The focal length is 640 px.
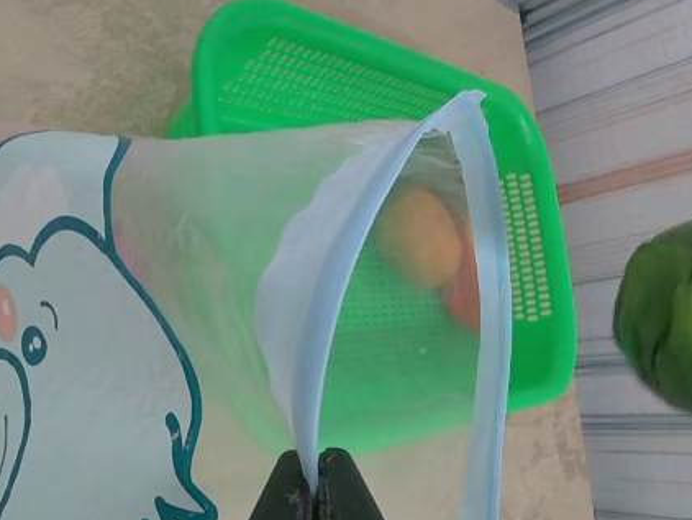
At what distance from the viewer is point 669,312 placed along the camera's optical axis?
0.156m

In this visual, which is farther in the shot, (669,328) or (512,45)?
(512,45)

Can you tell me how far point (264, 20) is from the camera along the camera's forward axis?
0.368 metres

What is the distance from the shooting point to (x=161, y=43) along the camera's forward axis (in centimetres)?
42.5

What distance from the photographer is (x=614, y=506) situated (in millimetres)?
801

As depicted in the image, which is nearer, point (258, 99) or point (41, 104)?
point (41, 104)

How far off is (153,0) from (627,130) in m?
0.613

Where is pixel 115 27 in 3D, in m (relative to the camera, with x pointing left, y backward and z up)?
(0.149, -0.401, 0.150)

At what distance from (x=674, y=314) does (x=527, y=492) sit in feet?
1.808

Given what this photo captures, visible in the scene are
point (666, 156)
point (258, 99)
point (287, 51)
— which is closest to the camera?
point (287, 51)

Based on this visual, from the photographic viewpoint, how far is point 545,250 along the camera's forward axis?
0.580 m

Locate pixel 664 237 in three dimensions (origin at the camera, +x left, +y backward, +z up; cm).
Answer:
(-8.0, -16.6, 0.6)

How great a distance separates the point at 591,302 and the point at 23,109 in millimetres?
705

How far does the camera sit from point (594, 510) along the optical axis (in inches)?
32.07

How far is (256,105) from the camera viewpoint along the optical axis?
45.0 cm

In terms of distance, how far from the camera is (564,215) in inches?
33.91

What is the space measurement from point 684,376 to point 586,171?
0.739 metres

